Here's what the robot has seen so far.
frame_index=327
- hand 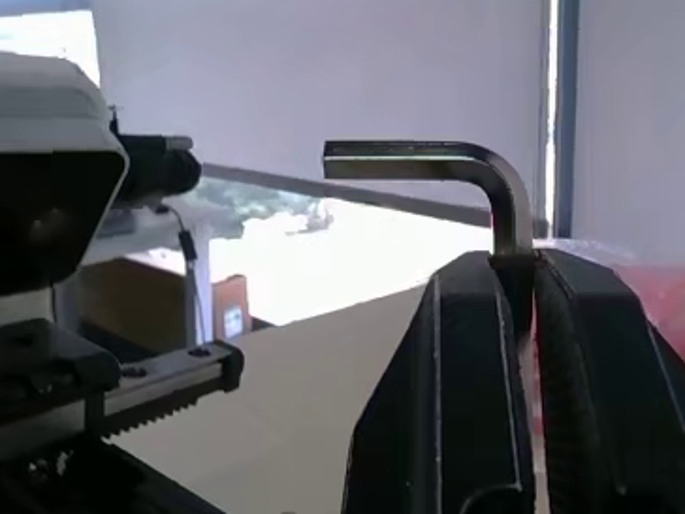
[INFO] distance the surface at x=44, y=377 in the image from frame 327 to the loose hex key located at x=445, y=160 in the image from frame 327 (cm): 8.9
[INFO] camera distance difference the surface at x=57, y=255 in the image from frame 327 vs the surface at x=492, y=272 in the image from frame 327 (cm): 6.3
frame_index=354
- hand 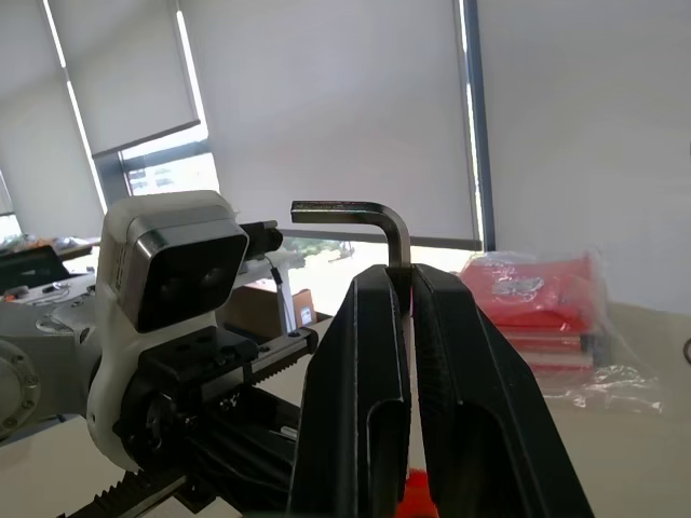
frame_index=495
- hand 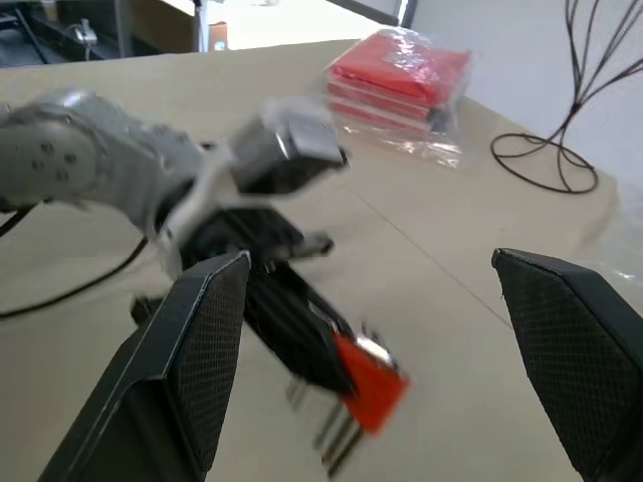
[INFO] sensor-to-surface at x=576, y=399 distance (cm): 7.0
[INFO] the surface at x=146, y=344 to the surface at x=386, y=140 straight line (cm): 54.3
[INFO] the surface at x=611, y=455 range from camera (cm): 6.3
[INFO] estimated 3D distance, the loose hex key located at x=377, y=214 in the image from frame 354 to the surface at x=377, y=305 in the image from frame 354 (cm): 3.3
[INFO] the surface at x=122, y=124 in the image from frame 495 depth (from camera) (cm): 23.0
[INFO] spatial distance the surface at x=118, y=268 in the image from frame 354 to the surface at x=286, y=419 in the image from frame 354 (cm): 8.1
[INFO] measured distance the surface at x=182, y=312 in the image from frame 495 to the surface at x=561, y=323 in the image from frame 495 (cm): 7.0
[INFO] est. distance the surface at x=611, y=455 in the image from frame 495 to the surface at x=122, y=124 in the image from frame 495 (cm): 25.3
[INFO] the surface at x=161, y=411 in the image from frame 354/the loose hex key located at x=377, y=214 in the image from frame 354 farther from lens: surface at x=161, y=411 in the image from frame 354
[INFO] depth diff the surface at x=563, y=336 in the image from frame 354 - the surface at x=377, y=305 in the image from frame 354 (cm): 39.7
